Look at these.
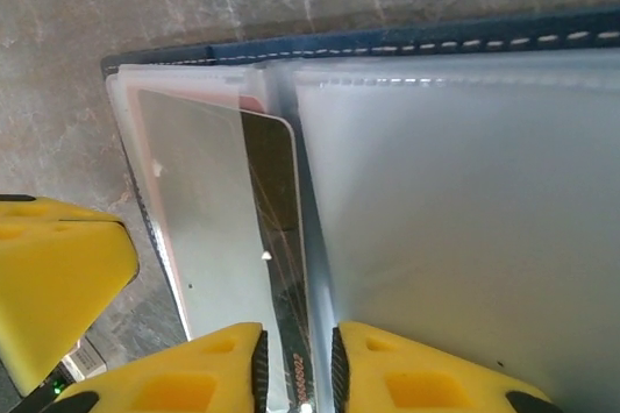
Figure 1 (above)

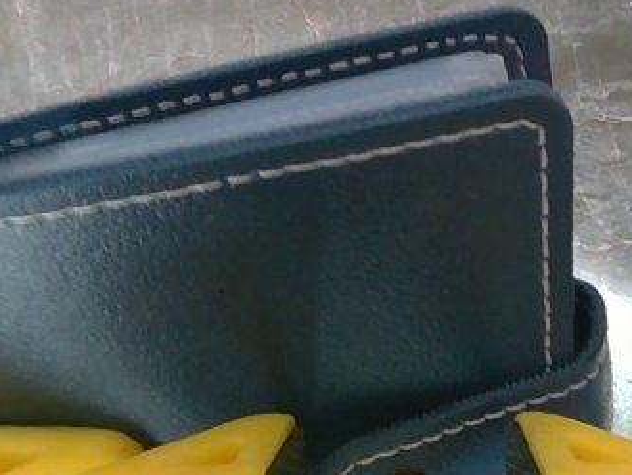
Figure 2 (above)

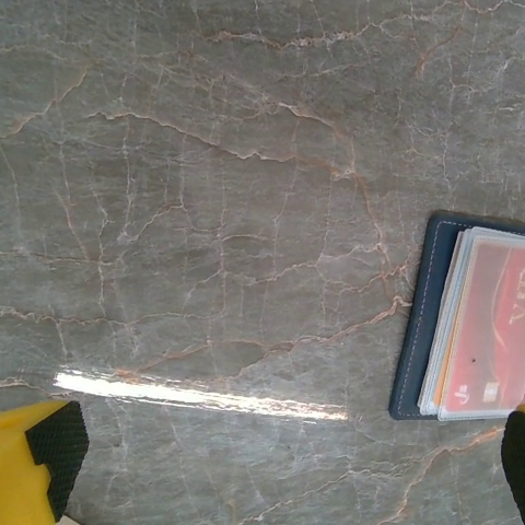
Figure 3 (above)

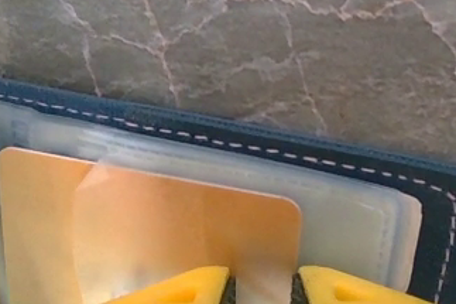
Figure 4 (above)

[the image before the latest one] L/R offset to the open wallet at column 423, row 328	Right by 6.2cm.
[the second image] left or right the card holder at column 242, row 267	Left.
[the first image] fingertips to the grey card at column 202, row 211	Left by 2.5cm, then up by 1.2cm, then forward by 3.3cm.
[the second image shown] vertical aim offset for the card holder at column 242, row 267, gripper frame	Up by 2.7cm.
